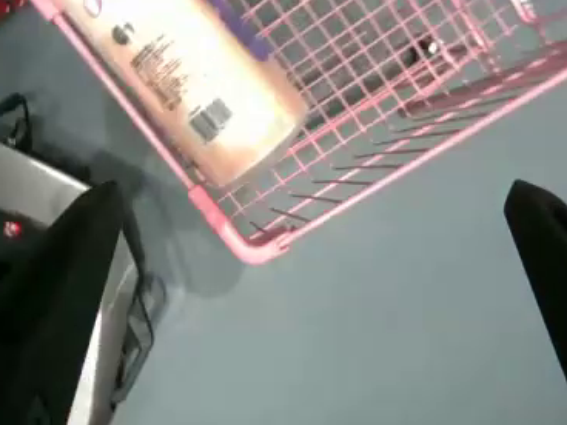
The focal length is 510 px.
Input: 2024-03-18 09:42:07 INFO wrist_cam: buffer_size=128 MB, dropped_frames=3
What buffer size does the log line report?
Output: 128 MB
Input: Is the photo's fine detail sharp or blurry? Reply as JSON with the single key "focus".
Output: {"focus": "blurry"}
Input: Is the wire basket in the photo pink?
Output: Yes, the wire basket is pink.
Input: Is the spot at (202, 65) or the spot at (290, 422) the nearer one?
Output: spot at (202, 65)
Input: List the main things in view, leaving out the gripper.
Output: Wire basket, container with a barcode, grey surface, silvery object
